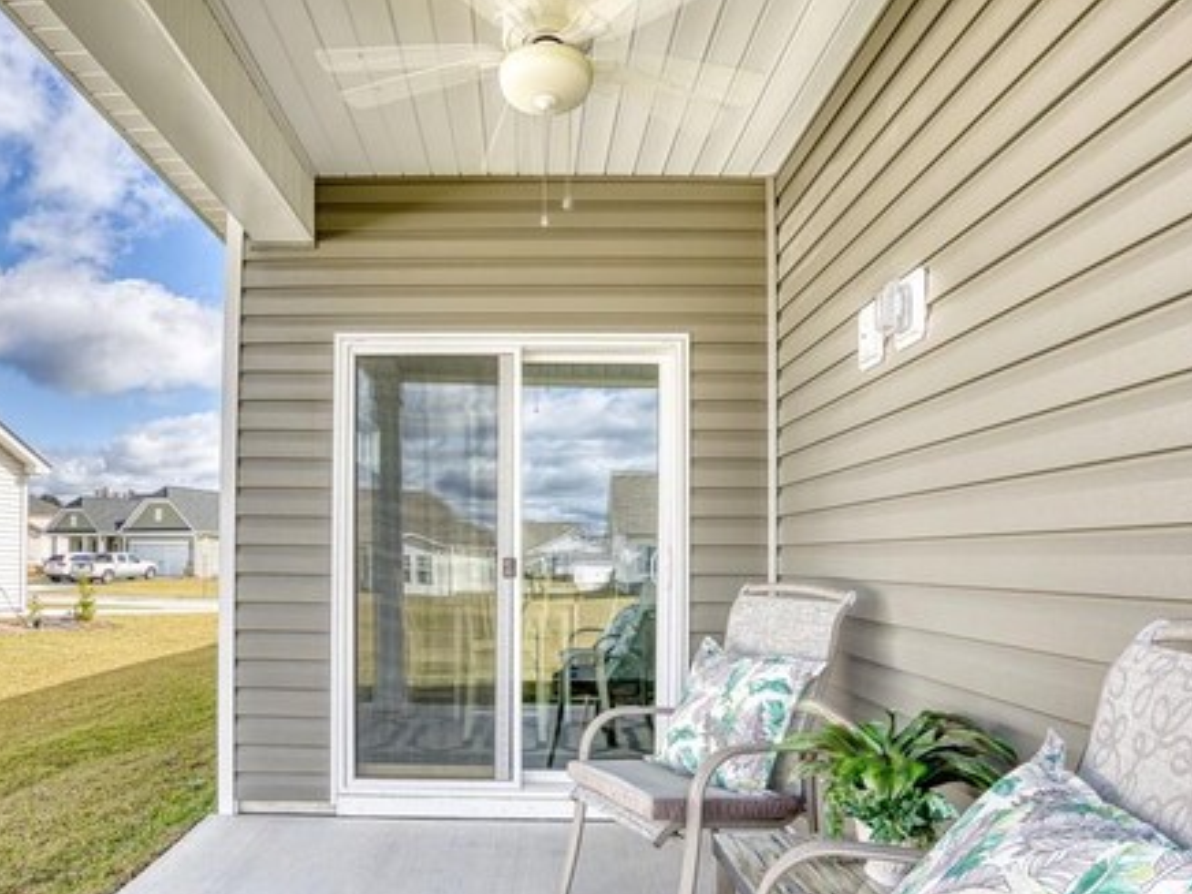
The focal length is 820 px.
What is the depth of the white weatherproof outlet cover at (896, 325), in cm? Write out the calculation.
Edges: (926, 268), (859, 370)
Actual size: about 36.8 cm
Size in pixels = sqrt((926 - 859)^2 + (370 - 268)^2) = 122 px
Distance = focal length * actual size / size in pixels = 820 * 36.8 / 122 = 247.3 cm
